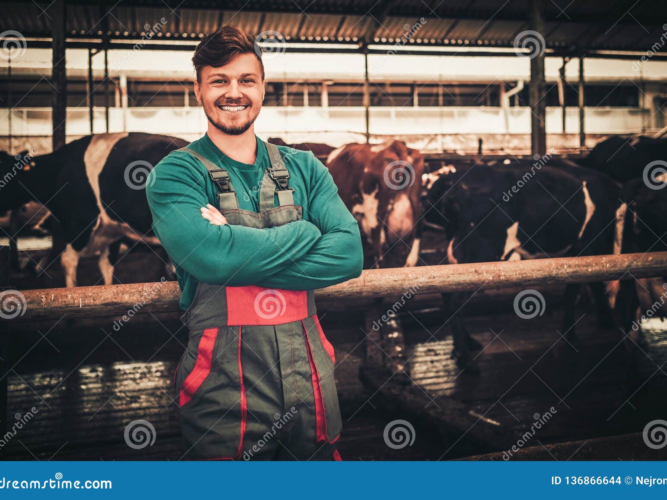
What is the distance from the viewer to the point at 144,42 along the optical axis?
8728mm

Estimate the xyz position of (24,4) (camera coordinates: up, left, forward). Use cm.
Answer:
(373, 470, 784)

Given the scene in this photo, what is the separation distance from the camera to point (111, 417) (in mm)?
3154

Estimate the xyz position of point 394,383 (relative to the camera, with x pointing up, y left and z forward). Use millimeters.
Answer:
(-908, -418, 3505)

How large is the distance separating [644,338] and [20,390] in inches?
199

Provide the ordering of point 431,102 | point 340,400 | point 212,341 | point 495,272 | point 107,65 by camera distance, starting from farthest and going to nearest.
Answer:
point 431,102 > point 107,65 > point 340,400 > point 495,272 > point 212,341

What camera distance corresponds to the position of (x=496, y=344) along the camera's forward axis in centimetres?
467

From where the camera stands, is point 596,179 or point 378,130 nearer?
point 596,179

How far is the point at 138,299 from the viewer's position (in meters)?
1.59

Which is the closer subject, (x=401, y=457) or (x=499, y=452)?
(x=499, y=452)

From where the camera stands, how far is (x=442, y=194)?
4.57 meters

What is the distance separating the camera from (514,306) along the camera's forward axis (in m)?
5.77

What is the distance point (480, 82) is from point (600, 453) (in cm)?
1806

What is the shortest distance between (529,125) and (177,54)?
36.4 feet

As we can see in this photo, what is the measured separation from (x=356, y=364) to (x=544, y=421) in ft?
5.12

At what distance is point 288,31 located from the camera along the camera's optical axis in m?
9.35

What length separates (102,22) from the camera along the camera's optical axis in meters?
8.17

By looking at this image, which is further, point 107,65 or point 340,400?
point 107,65

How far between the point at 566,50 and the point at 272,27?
5.93 m

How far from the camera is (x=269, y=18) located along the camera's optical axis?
8.85 m

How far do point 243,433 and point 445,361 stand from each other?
3.19m

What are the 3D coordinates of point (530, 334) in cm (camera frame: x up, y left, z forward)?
(-82, -191, 497)

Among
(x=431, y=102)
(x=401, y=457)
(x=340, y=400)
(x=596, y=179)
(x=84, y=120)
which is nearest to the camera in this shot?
(x=401, y=457)
